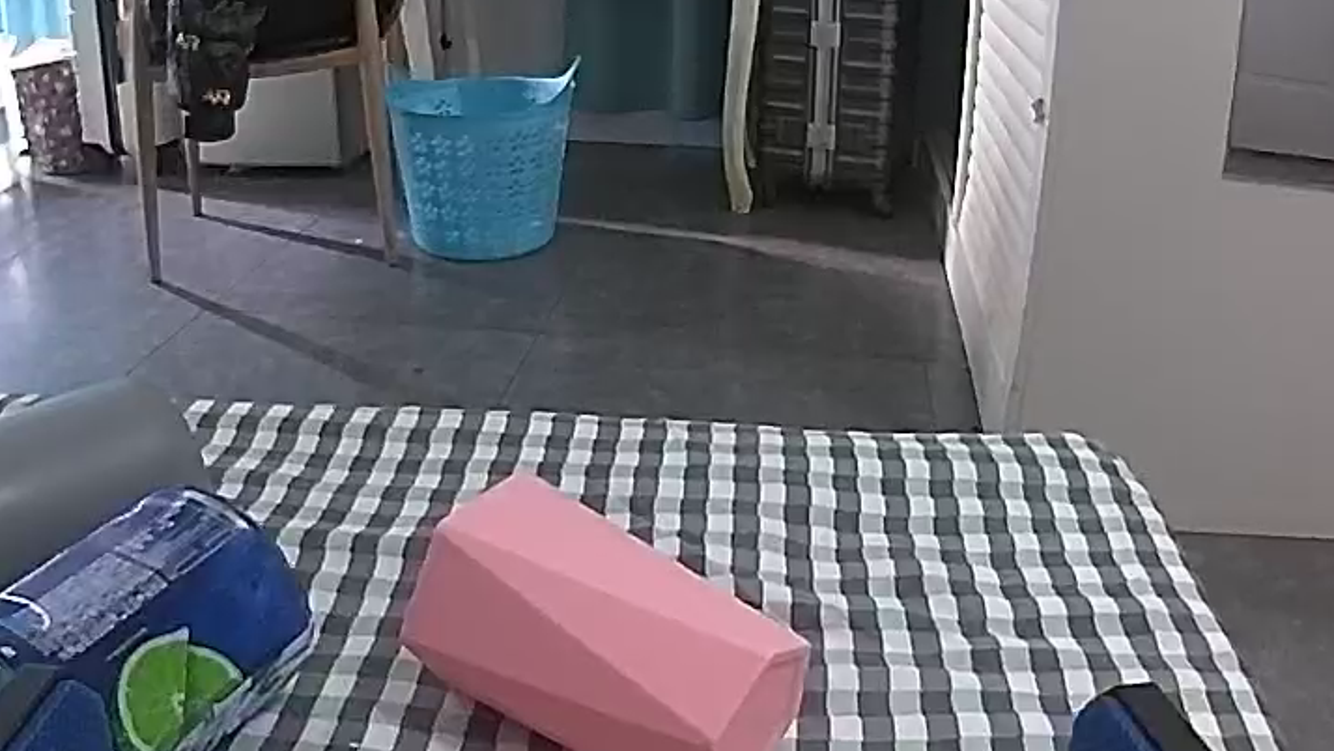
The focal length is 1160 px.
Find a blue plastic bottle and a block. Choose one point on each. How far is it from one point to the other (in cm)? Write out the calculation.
Blue plastic bottle: at (184, 624), depth ~ 27.4 cm
Block: at (548, 615), depth ~ 28.9 cm
Gap in the image plane ~ 9.3 cm
Depth gap = 28.9 - 27.4 = 1.5 cm
Distance = sqrt(gap in the image plane**2 + depth gap**2) = sqrt(9.3**2 + 1.5**2) = 9.4 cm
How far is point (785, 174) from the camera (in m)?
2.396
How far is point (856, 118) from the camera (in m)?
2.280
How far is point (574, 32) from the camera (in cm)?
269.4
